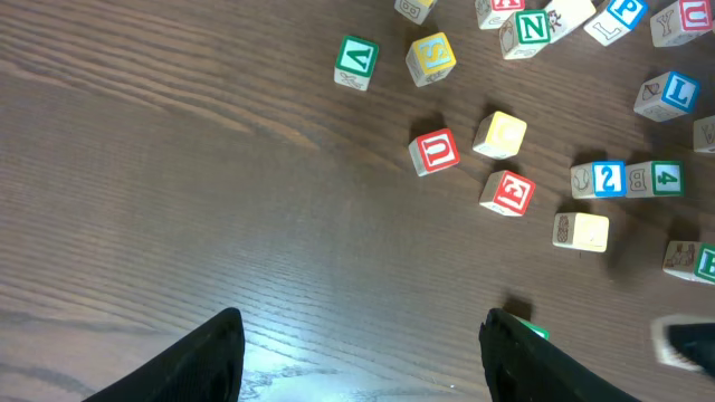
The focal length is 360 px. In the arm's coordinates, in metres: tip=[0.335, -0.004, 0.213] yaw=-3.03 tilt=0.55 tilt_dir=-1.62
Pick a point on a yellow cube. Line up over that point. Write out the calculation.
Yellow cube: at (579, 228)
Going straight down, the gripper lands at: (333, 261)
Gap right in the picture ≈ 0.204 m
Gap up in the picture ≈ 0.030 m
Picture right, in the arm's axes = (cos(yaw), sin(yaw)) = (cos(-3.03), sin(-3.03)) = (-0.994, -0.111)
Picture up, in the arm's axes = (-sin(yaw), cos(yaw)) = (0.111, -0.994)
Move = gap right × picture right + gap up × picture up = 0.204 × (-0.994, -0.111) + 0.030 × (0.111, -0.994) = (-0.199, -0.052) m
Goal = tip + move = (0.335, -0.004) + (-0.199, -0.052) = (0.136, -0.056) m
Distance to move = √((-0.199)² + (-0.052)²) = 0.206 m
Lined up already (within 0.02 m)? 0.206 ≥ 0.02, so no
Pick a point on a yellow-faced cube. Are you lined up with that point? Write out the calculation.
Yellow-faced cube: at (430, 59)
Going straight down, the gripper lands at: (333, 261)
Gap right in the picture ≈ 0.076 m
Gap up in the picture ≈ 0.168 m
Picture right, in the arm's axes = (cos(yaw), sin(yaw)) = (cos(-3.03), sin(-3.03)) = (-0.994, -0.111)
Picture up, in the arm's axes = (-sin(yaw), cos(yaw)) = (0.111, -0.994)
Move = gap right × picture right + gap up × picture up = 0.076 × (-0.994, -0.111) + 0.168 × (0.111, -0.994) = (-0.057, -0.175) m
Goal = tip + move = (0.335, -0.004) + (-0.057, -0.175) = (0.278, -0.179) m
Distance to move = √((-0.057)² + (-0.175)²) = 0.184 m
Lined up (within 0.02 m)? 0.184 ≥ 0.02, so no
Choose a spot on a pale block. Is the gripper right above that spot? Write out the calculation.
Pale block: at (682, 22)
Going straight down, the gripper lands at: (333, 261)
Gap right in the picture ≈ 0.305 m
Gap up in the picture ≈ 0.214 m
Picture right, in the arm's axes = (cos(yaw), sin(yaw)) = (cos(-3.03), sin(-3.03)) = (-0.994, -0.111)
Picture up, in the arm's axes = (-sin(yaw), cos(yaw)) = (0.111, -0.994)
Move = gap right × picture right + gap up × picture up = 0.305 × (-0.994, -0.111) + 0.214 × (0.111, -0.994) = (-0.279, -0.247) m
Goal = tip + move = (0.335, -0.004) + (-0.279, -0.247) = (0.056, -0.251) m
Distance to move = √((-0.279)² + (-0.247)²) = 0.373 m
Lined up (within 0.02 m)? 0.373 ≥ 0.02, so no
